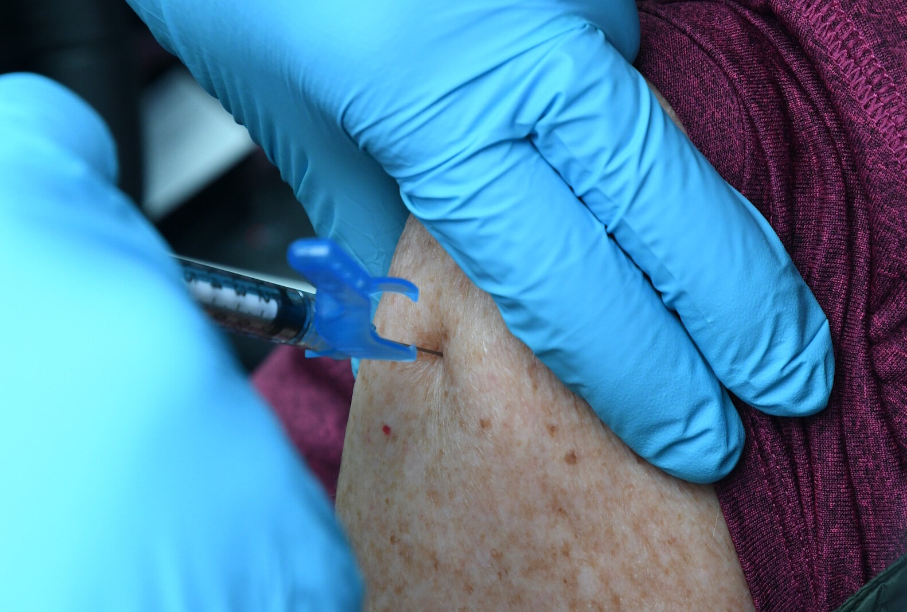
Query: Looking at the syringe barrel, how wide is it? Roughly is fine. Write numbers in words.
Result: eleven millimetres
